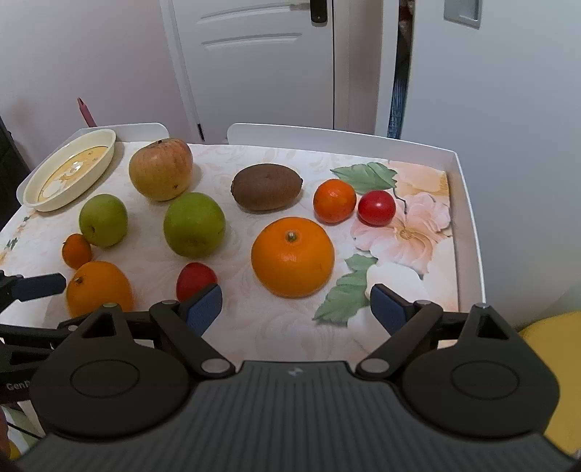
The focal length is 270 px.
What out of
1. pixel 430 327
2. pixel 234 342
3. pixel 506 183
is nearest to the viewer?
pixel 430 327

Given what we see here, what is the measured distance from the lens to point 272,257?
0.585 ft

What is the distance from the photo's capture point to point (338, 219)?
0.233 meters

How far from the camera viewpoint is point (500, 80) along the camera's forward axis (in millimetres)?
225

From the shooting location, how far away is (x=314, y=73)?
104.3 cm

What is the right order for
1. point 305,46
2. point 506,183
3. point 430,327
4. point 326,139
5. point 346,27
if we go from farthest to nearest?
point 305,46 → point 346,27 → point 506,183 → point 326,139 → point 430,327

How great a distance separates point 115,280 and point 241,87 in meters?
1.246

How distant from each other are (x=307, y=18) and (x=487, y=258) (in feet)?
3.430

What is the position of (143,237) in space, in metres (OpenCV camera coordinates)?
(-0.154, 0.015, 0.247)

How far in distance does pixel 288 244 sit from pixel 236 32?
47.52 inches

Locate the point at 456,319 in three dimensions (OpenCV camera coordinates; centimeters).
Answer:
(5.8, 3.4, 8.0)

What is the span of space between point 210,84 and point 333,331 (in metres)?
1.378

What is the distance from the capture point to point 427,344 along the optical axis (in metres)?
0.070

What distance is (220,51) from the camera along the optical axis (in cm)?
106.0

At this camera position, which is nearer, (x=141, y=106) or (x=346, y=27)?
(x=346, y=27)

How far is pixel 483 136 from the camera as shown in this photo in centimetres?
29.0

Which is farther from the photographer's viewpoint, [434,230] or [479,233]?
[479,233]

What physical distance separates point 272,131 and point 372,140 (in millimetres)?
117

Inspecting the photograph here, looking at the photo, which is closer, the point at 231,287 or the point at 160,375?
the point at 160,375

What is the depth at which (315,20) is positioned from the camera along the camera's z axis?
0.850 m

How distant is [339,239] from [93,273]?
0.670 feet

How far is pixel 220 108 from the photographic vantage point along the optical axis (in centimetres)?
131.3

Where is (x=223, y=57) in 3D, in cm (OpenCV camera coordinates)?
(-33.5, -79.0, 108.2)
